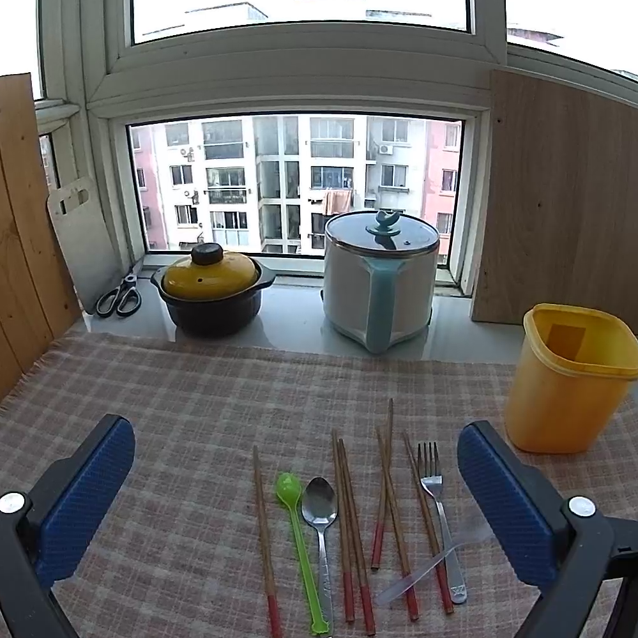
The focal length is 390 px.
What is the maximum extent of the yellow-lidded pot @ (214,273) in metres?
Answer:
Roughly 0.143 m.
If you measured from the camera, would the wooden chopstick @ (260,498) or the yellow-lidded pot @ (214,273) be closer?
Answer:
It's the wooden chopstick.
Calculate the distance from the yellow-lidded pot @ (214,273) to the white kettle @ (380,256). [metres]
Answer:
The distance is about 0.237 m.
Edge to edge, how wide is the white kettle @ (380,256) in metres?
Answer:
Looks like 0.159 m.
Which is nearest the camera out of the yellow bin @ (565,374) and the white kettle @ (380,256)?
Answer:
Should be the yellow bin.
